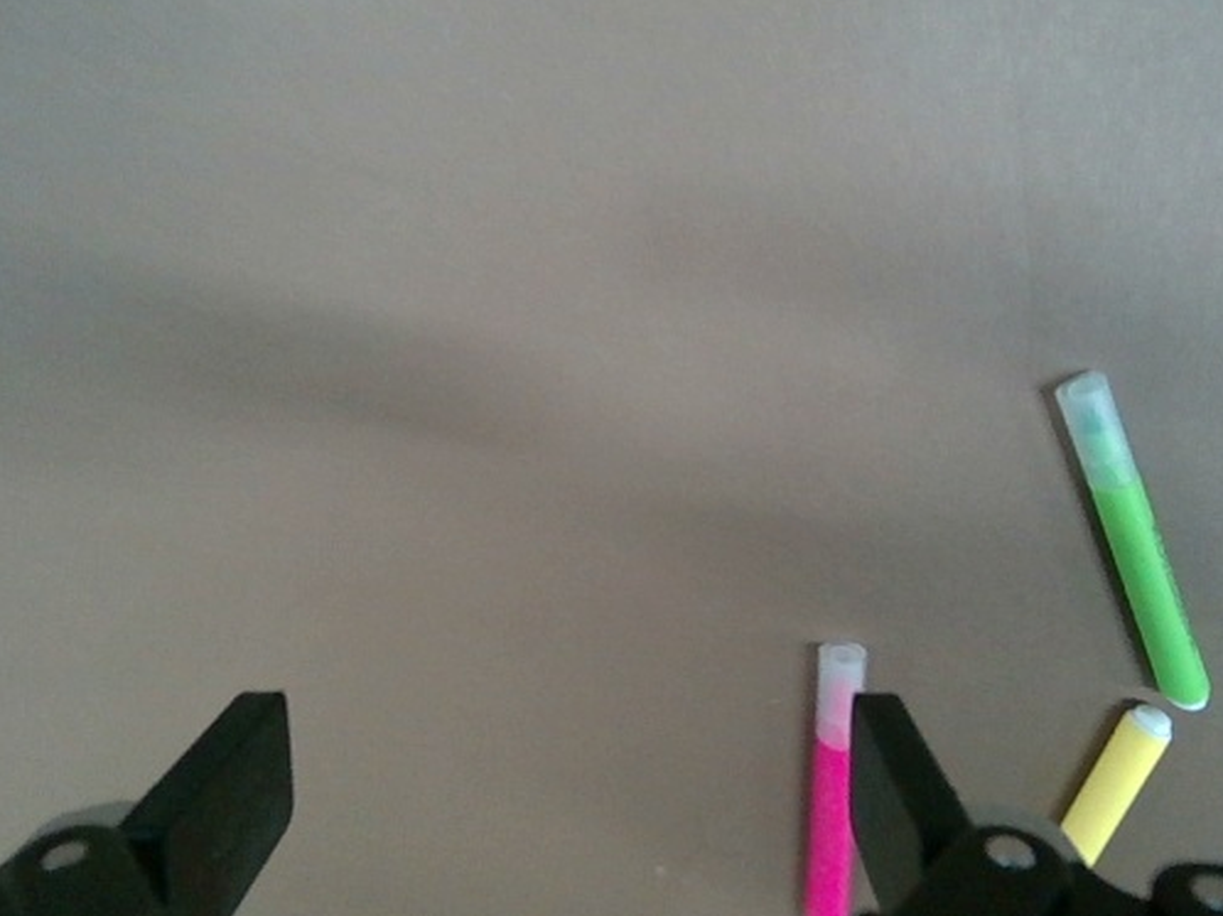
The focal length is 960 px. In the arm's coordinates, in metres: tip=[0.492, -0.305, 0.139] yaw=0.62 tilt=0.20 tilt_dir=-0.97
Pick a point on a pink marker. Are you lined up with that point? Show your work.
Pink marker: pixel (828, 880)
Spot straight below the gripper: (599, 459)
Gap right in the image ≈ 0.081 m
Gap up in the image ≈ -0.172 m
Image right, in the arm's axes = (cos(yaw), sin(yaw)) = (cos(0.62), sin(0.62)) = (0.814, 0.581)
Image up, in the arm's axes = (-sin(yaw), cos(yaw)) = (-0.581, 0.814)
Move = gap right × image right + gap up × image up = 0.081 × (0.814, 0.581) + (-0.172) × (-0.581, 0.814) = (0.166, -0.093) m
New position = tip + move = (0.492, -0.305) + (0.166, -0.093) = (0.658, -0.398) m
Distance to move = √(0.166² + (-0.093)²) = 0.190 m
Lined up (within 0.02 m)? 0.190 ≥ 0.02, so no
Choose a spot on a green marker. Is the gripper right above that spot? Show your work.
Green marker: pixel (1084, 396)
Spot straight below the gripper: (599, 459)
Gap right in the image ≈ 0.149 m
Gap up in the image ≈ 0.020 m
Image right, in the arm's axes = (cos(yaw), sin(yaw)) = (cos(0.62), sin(0.62)) = (0.814, 0.581)
Image up, in the arm's axes = (-sin(yaw), cos(yaw)) = (-0.581, 0.814)
Move = gap right × image right + gap up × image up = 0.149 × (0.814, 0.581) + 0.020 × (-0.581, 0.814) = (0.110, 0.103) m
New position = tip + move = (0.492, -0.305) + (0.110, 0.103) = (0.602, -0.202) m
Distance to move = √(0.110² + 0.103²) = 0.151 m
Lined up (within 0.02 m)? 0.151 ≥ 0.02, so no
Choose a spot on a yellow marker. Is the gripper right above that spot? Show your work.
Yellow marker: pixel (1140, 737)
Spot straight below the gripper: (599, 459)
Gap right in the image ≈ 0.189 m
Gap up in the image ≈ -0.109 m
Image right, in the arm's axes = (cos(yaw), sin(yaw)) = (cos(0.62), sin(0.62)) = (0.814, 0.581)
Image up, in the arm's axes = (-sin(yaw), cos(yaw)) = (-0.581, 0.814)
Move = gap right × image right + gap up × image up = 0.189 × (0.814, 0.581) + (-0.109) × (-0.581, 0.814) = (0.217, 0.021) m
New position = tip + move = (0.492, -0.305) + (0.217, 0.021) = (0.709, -0.284) m
Distance to move = √(0.217² + 0.021²) = 0.218 m
Lined up (within 0.02 m)? 0.218 ≥ 0.02, so no
